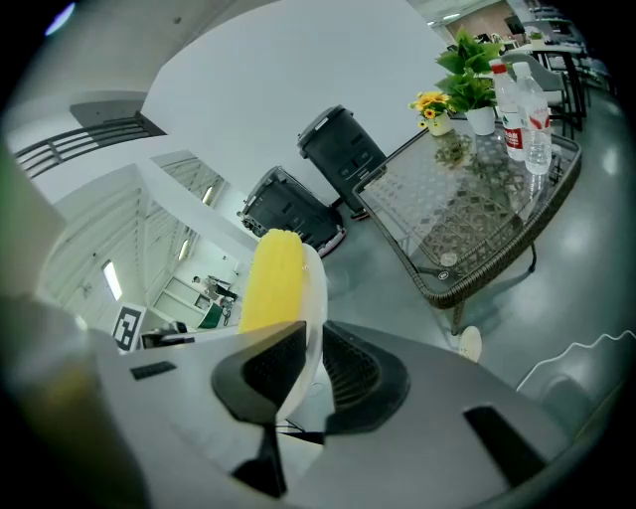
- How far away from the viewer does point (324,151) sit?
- 1175mm
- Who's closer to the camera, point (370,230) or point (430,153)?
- point (430,153)
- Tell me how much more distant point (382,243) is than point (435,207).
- 915mm
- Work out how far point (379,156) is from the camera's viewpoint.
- 1196mm
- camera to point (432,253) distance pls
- 275mm
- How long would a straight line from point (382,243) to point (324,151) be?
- 952mm
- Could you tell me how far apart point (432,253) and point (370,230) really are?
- 1216mm
